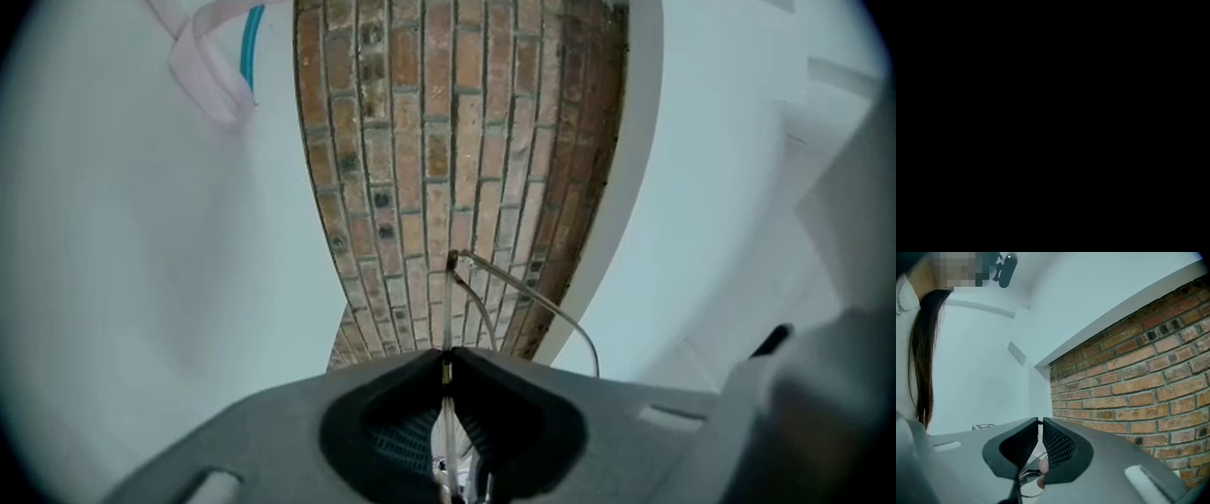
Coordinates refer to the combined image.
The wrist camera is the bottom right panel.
What's the distance to the spot at (974, 350) from the camera position?
a. 15.2 inches
b. 22.7 inches
Answer: b
Which one is farther, camera-wise: the spot at (1030, 309) or the spot at (1011, 316)?
a. the spot at (1011, 316)
b. the spot at (1030, 309)
Answer: b
How much is the distance from the spot at (1034, 312) to the spot at (1011, 316)?
a. 28.1 inches
b. 18.6 inches
c. 12.3 inches
Answer: c
How much farther than the spot at (1077, 363) is the spot at (1015, 315) from the camera?
a. 4.5 inches
b. 11.8 inches
c. 2.8 inches
d. 7.3 inches
Answer: b
Compare the depth of the spot at (1034, 312) and the spot at (1038, 399). Which is farther?
a. the spot at (1034, 312)
b. the spot at (1038, 399)
Answer: a
Quick check: how far is the spot at (1038, 399) from the spot at (1030, 309)?
a. 49.8 inches
b. 129.4 inches
c. 208.5 inches
d. 80.3 inches
Answer: a
